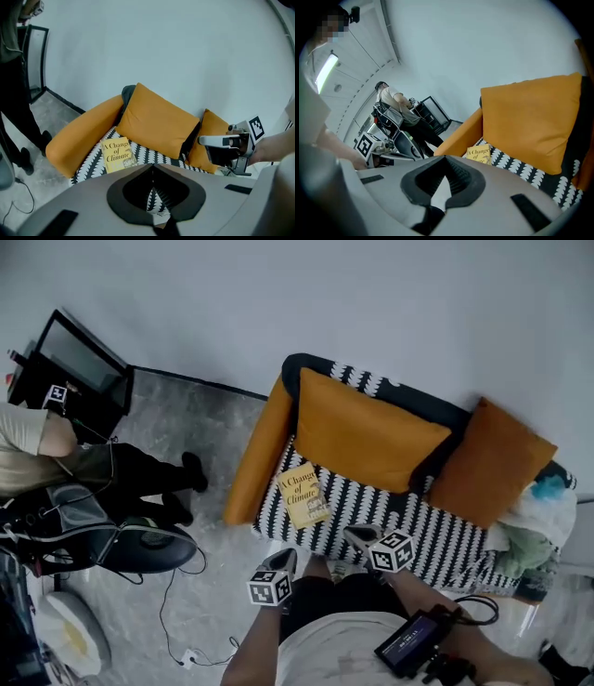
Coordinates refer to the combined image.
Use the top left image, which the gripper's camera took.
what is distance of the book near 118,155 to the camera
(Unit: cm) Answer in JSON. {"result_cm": 38.3}
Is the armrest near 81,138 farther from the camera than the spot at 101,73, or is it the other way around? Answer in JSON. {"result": "spot at 101,73"}
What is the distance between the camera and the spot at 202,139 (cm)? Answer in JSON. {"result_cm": 17.8}
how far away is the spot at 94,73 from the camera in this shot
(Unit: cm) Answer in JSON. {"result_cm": 73.0}
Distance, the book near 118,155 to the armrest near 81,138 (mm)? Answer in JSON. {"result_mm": 197}
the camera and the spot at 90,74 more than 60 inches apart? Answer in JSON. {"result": false}
